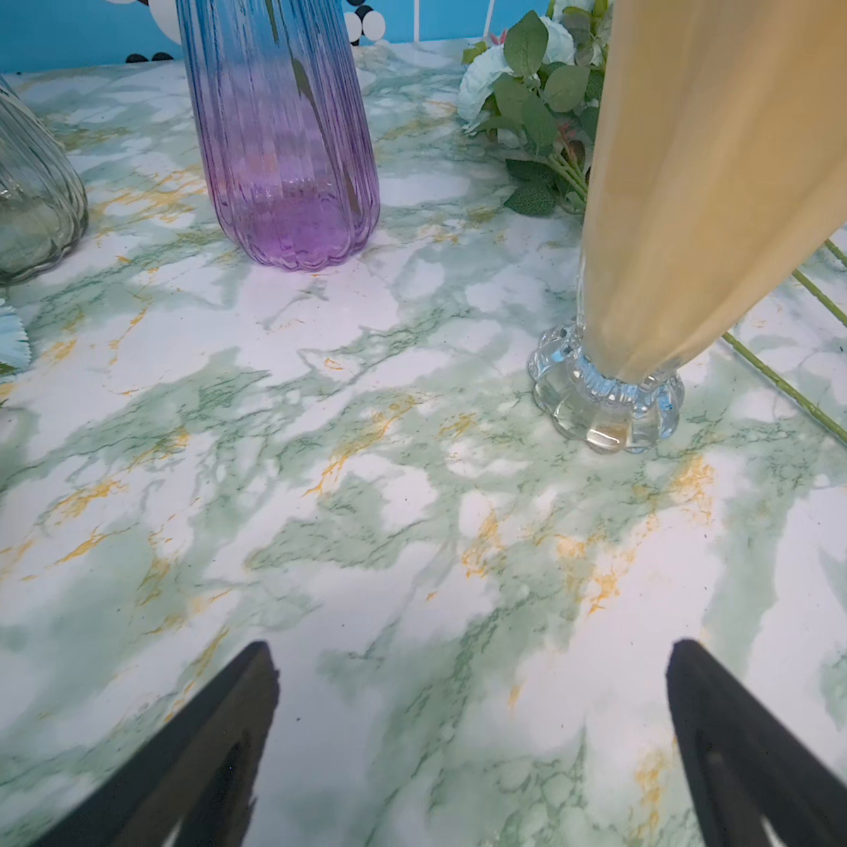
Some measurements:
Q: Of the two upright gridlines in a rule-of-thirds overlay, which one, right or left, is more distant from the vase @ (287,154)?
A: right
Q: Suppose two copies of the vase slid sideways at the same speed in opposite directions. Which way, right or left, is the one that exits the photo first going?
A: left
